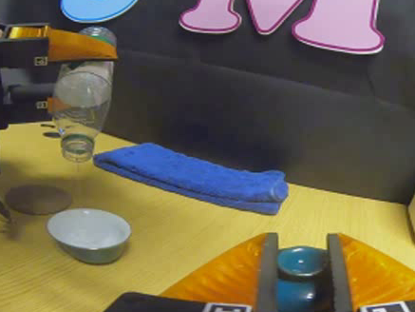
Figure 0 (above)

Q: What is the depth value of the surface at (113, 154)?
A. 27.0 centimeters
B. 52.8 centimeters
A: B
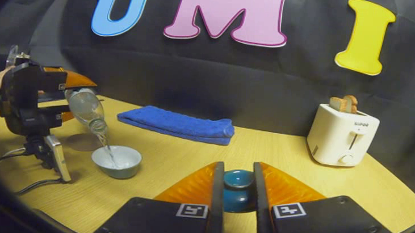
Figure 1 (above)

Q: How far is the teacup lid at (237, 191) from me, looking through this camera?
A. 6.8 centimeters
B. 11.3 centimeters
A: B
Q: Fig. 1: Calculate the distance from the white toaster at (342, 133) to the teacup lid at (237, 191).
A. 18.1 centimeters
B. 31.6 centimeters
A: B
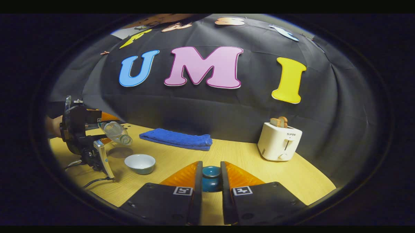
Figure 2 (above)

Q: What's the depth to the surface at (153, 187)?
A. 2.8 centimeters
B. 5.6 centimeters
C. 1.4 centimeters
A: B
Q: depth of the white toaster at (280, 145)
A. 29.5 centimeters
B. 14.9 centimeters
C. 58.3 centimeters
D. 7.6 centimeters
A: A
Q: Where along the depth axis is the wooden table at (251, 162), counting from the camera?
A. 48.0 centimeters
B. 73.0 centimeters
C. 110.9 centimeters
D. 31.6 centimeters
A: D
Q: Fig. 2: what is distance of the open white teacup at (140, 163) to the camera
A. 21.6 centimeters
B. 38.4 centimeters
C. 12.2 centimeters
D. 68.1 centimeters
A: A
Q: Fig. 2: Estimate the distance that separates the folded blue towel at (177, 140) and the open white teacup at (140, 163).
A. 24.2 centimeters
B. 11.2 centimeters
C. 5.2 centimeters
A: A
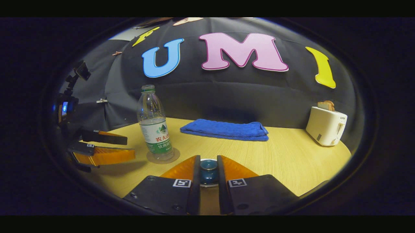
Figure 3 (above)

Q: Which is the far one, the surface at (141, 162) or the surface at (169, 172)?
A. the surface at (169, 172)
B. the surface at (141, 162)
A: B
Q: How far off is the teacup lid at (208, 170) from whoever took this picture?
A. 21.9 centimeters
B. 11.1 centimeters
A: B
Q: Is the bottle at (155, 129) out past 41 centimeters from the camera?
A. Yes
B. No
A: B
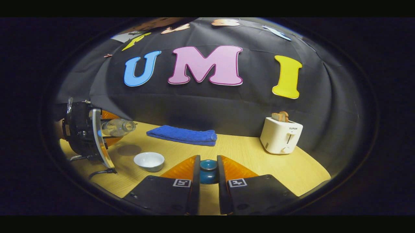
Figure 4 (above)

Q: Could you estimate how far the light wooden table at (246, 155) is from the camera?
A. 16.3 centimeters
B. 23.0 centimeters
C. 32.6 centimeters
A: C
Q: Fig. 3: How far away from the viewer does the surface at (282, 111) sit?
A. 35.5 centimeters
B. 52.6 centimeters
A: A
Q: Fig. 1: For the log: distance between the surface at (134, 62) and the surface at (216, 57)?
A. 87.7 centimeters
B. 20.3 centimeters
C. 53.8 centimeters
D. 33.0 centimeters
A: D
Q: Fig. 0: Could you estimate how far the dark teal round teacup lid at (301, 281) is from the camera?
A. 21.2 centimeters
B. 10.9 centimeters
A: B
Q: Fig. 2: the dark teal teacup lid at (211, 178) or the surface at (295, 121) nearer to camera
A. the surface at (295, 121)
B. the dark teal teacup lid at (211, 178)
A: B
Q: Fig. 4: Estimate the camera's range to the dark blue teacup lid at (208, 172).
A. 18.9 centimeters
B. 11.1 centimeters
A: B
